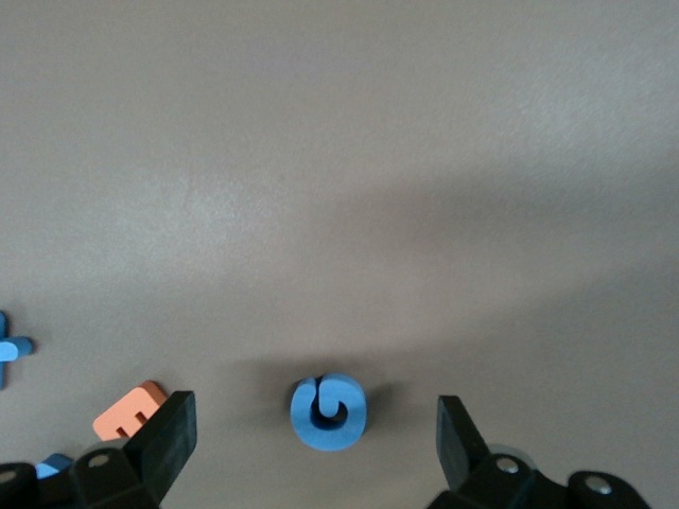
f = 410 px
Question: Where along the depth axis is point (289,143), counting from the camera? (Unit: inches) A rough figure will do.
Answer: 7 in

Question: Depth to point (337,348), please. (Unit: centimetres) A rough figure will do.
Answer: 18 cm

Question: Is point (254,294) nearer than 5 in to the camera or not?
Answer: no

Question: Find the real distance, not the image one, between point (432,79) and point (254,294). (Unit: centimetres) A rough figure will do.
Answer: 11 cm

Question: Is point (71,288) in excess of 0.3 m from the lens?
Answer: no

